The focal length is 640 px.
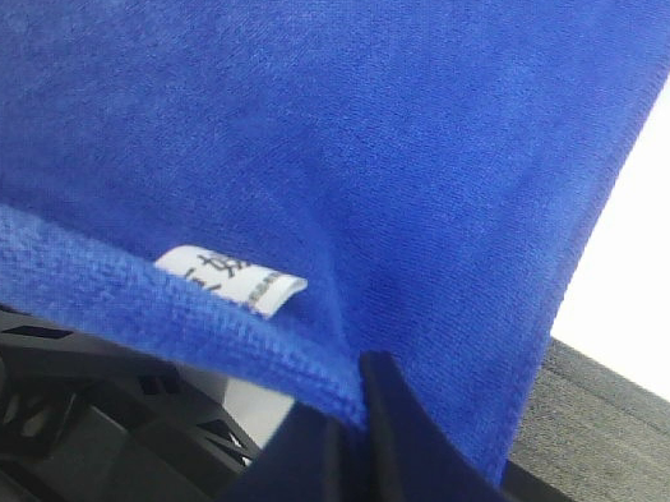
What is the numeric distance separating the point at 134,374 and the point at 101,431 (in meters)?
0.063

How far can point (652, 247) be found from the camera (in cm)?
25.0

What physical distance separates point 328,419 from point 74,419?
344 millimetres

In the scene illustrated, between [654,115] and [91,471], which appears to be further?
[91,471]

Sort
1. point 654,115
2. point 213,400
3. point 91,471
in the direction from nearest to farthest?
point 654,115 < point 91,471 < point 213,400

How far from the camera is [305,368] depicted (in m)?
0.101

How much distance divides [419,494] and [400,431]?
0.61 inches

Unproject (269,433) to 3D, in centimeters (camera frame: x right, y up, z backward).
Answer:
(-5.1, -14.2, -50.4)

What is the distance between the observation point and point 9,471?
0.391m

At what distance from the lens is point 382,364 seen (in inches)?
4.39

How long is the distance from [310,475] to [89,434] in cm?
34.9

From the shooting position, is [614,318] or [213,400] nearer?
[614,318]

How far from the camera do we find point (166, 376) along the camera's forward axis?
48.4cm

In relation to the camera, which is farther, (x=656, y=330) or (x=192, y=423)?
(x=192, y=423)

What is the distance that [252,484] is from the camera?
7.6 cm

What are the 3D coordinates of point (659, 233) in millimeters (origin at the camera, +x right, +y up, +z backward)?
(127, 7, -248)

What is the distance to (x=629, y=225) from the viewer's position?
0.251 metres

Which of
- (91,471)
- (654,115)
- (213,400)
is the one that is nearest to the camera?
(654,115)

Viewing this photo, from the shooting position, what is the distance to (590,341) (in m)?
0.262

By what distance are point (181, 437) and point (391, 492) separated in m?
0.332

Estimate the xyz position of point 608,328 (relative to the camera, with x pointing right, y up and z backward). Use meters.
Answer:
(0.111, -0.032, -0.259)

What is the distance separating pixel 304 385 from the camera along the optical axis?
9.8 cm

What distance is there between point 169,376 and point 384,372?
411 millimetres
